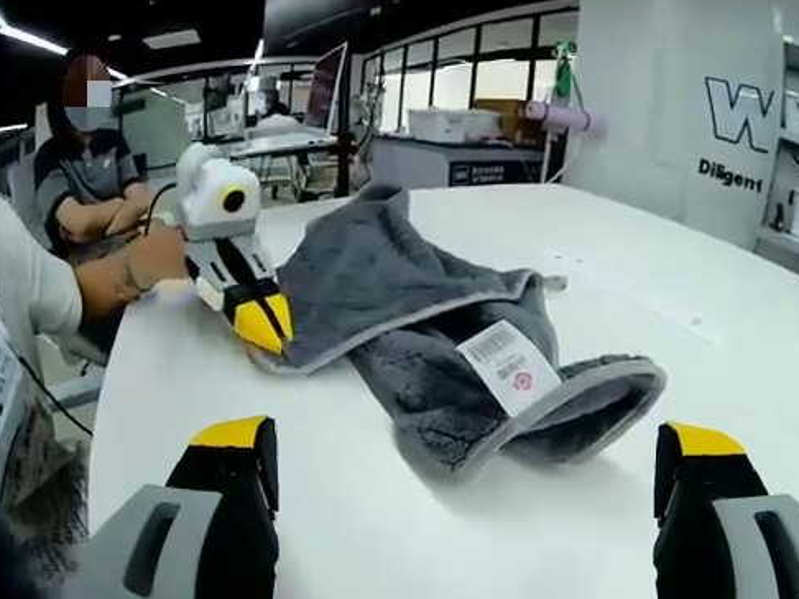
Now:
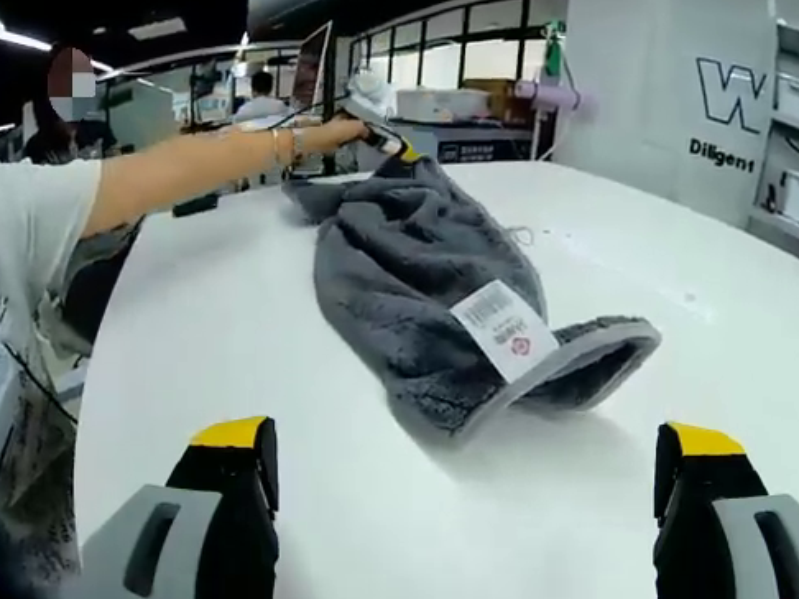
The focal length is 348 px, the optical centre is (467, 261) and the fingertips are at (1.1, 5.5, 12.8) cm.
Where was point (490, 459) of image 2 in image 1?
[492, 497]
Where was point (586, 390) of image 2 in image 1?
[589, 436]
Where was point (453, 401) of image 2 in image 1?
[455, 434]
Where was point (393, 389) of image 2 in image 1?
[399, 423]
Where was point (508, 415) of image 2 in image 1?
[512, 451]
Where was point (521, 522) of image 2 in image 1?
[521, 555]
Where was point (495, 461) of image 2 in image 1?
[497, 499]
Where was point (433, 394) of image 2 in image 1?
[435, 427]
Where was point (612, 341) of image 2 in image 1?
[614, 377]
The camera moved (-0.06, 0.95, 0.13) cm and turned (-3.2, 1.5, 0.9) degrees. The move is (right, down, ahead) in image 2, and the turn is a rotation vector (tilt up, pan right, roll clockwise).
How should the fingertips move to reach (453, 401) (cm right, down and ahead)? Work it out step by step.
Same point in image 1: (455, 434)
Lens distortion: too large to triangulate
Depth by eye ~ 17.8 cm
Right of the camera ~ -0.8 cm
Down from the camera ~ 7.6 cm
From the fingertips = (right, down, depth) - fingertips = (-0.8, 7.6, 17.8) - (1.1, 5.5, 12.8) = (-1.9, 2.1, 5.0) cm
Would the fingertips close on that exact spot? no
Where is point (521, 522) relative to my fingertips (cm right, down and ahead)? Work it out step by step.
Same point in image 1: (521, 555)
Lens distortion: too large to triangulate
Depth by eye ~ 13.6 cm
Right of the camera ~ 2.7 cm
Down from the camera ~ 13.0 cm
From the fingertips = (right, down, depth) - fingertips = (2.7, 13.0, 13.6) - (1.1, 5.5, 12.8) = (1.6, 7.5, 0.8) cm
Would the fingertips close on that exact spot? no
